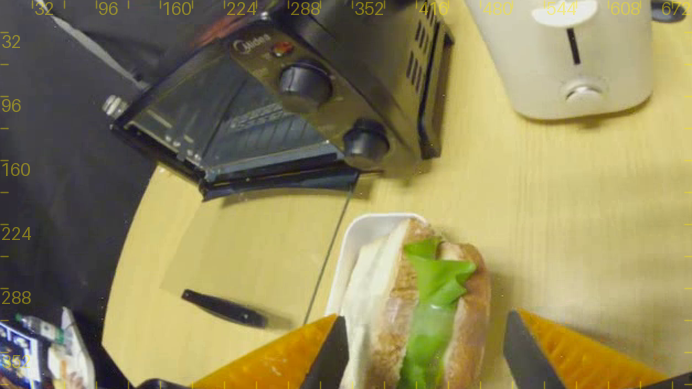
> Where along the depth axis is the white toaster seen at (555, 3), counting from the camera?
Measured from the camera, the white toaster seen at (555, 3) is 147 mm away.
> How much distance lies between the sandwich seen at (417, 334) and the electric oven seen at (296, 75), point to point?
Measured in 3D, the distance from the sandwich seen at (417, 334) to the electric oven seen at (296, 75) is 173 mm.
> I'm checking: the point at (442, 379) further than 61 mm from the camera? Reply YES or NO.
YES
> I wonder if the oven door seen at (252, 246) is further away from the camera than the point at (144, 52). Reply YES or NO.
NO
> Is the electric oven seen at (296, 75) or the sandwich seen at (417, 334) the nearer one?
Between the electric oven seen at (296, 75) and the sandwich seen at (417, 334), the one that comes first in depth is the sandwich.
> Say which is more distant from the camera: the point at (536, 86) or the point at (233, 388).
Looking at the point at (536, 86) and the point at (233, 388), the one further back is the point at (536, 86).
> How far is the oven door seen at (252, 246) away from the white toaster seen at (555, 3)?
A string stretched from the oven door seen at (252, 246) to the white toaster seen at (555, 3) would measure 394 mm.
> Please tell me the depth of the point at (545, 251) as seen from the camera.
From the look of it, the point at (545, 251) is 205 mm from the camera.
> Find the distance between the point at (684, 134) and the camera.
From where the picture was taken, the point at (684, 134) is about 168 mm away.
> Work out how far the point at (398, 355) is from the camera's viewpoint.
The estimated depth of the point at (398, 355) from the camera is 134 mm.
